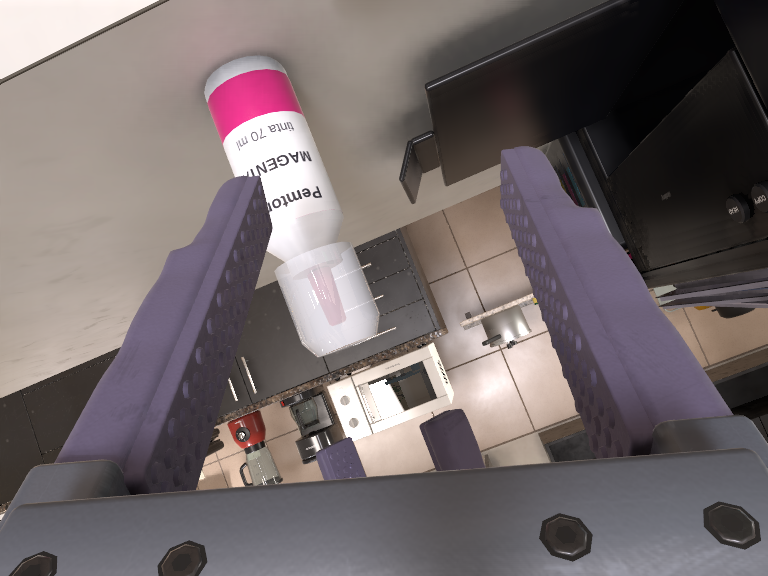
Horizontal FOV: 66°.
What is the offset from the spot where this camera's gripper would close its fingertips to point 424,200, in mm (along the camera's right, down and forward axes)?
(46, -70, 498)

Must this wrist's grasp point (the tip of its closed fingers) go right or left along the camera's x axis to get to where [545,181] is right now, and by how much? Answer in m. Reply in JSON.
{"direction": "right", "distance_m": 0.038}

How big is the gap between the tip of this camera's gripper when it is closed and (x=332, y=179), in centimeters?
31.0

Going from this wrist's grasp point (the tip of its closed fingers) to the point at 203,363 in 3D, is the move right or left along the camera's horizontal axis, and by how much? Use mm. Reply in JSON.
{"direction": "left", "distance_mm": 32}

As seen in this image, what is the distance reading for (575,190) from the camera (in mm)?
584

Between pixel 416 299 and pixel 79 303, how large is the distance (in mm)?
2053

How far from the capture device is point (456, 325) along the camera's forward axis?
3.087 metres

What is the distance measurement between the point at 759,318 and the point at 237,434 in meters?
2.577

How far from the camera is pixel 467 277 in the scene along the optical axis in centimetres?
309.2

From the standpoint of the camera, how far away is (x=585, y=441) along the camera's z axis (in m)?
2.958

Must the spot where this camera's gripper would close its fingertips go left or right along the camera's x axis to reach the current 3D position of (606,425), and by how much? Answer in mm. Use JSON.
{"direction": "right", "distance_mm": 32}

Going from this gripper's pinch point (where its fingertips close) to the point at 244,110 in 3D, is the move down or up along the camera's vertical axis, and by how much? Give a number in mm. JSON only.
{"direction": "up", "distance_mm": 48}

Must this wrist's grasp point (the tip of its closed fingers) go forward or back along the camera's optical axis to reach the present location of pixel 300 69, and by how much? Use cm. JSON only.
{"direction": "forward", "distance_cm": 12.2}

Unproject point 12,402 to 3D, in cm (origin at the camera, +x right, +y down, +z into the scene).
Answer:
(-174.2, 53.7, 279.2)

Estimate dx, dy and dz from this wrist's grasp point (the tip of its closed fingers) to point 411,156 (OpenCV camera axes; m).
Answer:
(0.019, -0.060, 0.229)

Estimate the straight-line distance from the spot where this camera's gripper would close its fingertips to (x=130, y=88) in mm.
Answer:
146

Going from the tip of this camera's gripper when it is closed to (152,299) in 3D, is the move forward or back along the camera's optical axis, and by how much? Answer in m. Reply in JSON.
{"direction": "back", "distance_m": 0.050}

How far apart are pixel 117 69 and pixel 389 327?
7.659 feet

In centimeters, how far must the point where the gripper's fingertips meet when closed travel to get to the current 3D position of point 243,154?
11.1

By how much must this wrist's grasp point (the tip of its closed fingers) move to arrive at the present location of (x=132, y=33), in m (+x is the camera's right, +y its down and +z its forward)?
(-0.091, -0.065, 0.051)
